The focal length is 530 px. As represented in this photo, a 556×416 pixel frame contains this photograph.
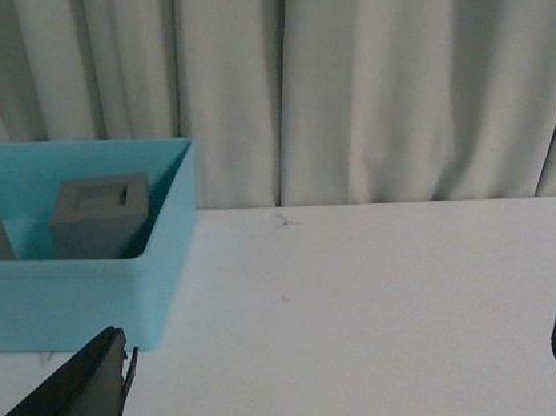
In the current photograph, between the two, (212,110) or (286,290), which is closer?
(286,290)

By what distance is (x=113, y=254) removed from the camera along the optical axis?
0.500 m

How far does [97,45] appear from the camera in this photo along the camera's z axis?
53.7 centimetres

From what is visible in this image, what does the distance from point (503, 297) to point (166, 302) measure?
316 millimetres

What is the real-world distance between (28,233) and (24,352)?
192 millimetres

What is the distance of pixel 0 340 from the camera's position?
0.447 meters

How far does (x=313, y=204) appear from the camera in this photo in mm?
649

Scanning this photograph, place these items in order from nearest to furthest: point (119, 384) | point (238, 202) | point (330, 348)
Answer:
point (119, 384) < point (330, 348) < point (238, 202)

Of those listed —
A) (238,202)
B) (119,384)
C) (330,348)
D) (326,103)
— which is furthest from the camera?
(238,202)

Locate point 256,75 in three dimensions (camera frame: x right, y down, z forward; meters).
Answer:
(-0.023, -0.142, 0.565)

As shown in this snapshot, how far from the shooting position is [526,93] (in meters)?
0.578

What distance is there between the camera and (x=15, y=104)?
58.8cm

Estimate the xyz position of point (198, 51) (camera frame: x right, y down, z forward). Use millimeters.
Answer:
(-81, -160, 539)

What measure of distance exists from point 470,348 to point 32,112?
1.688 ft

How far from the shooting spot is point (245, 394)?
413 mm

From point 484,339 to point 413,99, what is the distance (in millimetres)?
267

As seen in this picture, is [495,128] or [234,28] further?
[495,128]

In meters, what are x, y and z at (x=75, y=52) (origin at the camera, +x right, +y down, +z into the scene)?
(-0.210, -0.161, 0.546)

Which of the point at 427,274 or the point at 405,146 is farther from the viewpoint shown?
the point at 405,146

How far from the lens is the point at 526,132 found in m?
0.605

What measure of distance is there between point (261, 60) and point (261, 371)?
31.5cm

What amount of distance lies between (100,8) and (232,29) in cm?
12.9

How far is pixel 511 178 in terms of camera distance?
25.32 inches
